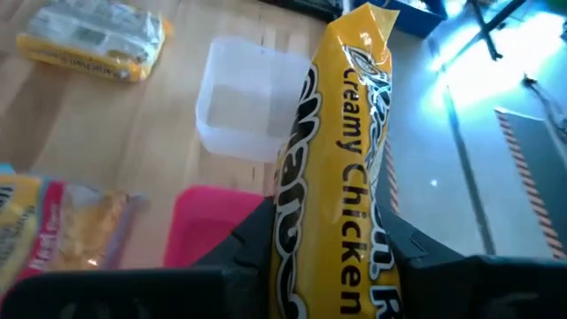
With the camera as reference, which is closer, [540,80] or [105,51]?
[105,51]

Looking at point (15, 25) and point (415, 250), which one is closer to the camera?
point (415, 250)

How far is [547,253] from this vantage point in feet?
5.367

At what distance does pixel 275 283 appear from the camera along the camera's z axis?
0.067 metres

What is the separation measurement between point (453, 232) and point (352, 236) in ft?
5.564

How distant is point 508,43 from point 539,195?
1650 millimetres

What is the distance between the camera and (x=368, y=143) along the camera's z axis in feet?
0.255

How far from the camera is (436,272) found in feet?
0.157

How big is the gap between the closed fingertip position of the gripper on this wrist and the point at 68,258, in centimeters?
21.8

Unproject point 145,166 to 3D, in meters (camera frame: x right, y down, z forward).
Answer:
(-0.153, 0.007, 0.304)

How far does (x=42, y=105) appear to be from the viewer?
0.975 ft

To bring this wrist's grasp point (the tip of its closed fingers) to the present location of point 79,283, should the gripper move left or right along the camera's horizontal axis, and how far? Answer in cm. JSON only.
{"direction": "left", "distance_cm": 3.6}

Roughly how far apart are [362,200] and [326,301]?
0.024 m

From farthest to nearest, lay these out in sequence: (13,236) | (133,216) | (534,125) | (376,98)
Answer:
(534,125)
(133,216)
(13,236)
(376,98)

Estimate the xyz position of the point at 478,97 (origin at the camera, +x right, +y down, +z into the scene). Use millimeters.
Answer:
(1433, -472, 2150)

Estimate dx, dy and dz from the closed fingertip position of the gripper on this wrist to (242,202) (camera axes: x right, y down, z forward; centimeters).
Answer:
(-5.3, 2.1, 15.2)

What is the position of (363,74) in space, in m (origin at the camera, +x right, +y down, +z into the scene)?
(0.023, -0.026, 0.089)

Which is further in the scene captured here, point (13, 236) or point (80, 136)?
point (80, 136)

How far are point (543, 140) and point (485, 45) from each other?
0.978m

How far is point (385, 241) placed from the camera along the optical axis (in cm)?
6.8

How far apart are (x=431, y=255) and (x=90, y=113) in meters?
0.356

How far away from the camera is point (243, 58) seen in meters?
0.381

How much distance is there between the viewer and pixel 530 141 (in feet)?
6.874

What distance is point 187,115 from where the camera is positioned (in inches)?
13.64

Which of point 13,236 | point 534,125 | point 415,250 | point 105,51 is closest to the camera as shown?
point 415,250

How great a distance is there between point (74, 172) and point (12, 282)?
0.349 feet

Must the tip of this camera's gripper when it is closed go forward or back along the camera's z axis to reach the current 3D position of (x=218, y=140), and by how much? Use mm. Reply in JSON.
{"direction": "forward", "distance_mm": 187}
